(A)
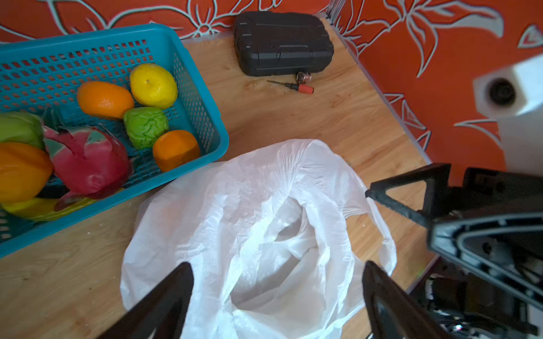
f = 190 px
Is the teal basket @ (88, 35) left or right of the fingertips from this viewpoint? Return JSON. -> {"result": "left"}
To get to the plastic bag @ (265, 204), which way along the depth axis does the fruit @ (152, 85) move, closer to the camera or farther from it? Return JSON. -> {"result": "closer"}
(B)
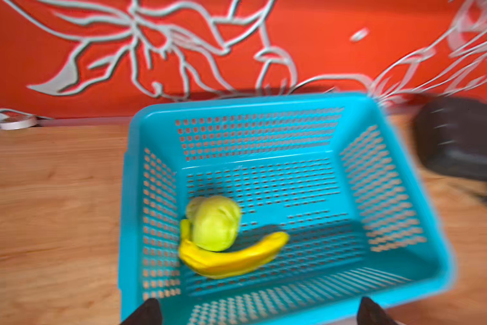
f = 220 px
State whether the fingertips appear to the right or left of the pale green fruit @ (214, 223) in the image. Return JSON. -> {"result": "right"}
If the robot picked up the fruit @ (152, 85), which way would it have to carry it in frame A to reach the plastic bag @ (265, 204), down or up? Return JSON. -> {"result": "down"}
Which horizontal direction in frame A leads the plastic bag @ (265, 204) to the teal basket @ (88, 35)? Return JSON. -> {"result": "left"}
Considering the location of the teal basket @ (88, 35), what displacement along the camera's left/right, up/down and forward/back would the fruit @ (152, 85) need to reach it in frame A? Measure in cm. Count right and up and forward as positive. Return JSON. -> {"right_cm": -7.6, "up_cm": 5.8, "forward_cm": -4.0}
